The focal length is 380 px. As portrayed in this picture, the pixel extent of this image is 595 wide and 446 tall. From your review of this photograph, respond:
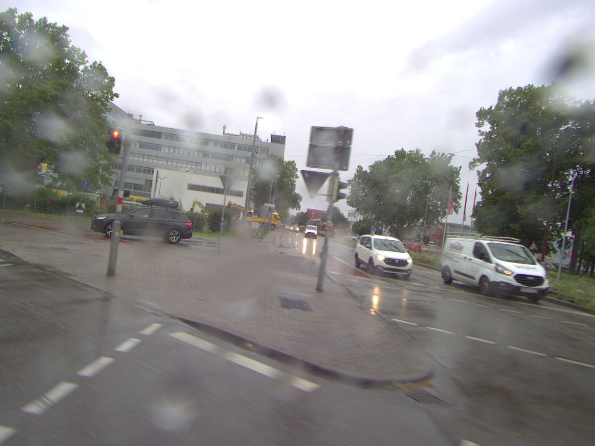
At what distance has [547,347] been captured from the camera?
6930mm

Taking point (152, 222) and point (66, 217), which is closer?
point (152, 222)

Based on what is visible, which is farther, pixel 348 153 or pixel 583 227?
pixel 583 227

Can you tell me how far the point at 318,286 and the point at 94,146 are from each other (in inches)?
1218

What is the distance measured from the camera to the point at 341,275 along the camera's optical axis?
14.3 metres

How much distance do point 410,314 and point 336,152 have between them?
454cm

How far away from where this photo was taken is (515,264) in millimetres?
13075

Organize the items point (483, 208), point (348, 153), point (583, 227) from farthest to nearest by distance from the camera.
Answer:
point (483, 208) → point (583, 227) → point (348, 153)

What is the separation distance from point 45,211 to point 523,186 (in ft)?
164

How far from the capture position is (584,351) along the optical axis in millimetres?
7012

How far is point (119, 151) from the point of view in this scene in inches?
316

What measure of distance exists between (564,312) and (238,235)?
24109 millimetres

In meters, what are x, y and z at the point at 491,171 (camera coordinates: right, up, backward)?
(24.16, 6.18, -47.98)

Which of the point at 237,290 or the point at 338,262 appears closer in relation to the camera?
the point at 237,290

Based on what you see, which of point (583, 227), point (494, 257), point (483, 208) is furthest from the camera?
point (483, 208)

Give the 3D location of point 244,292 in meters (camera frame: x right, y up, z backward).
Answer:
(-1.18, -1.49, -8.29)

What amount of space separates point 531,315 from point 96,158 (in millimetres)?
34455

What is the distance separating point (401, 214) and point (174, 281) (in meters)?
72.3

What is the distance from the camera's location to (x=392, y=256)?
52.2 feet

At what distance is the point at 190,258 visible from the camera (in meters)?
13.5

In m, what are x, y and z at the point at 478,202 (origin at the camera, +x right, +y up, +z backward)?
(27.62, 2.91, -58.61)

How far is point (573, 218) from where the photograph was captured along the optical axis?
4513 cm

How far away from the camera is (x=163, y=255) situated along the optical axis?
13150mm
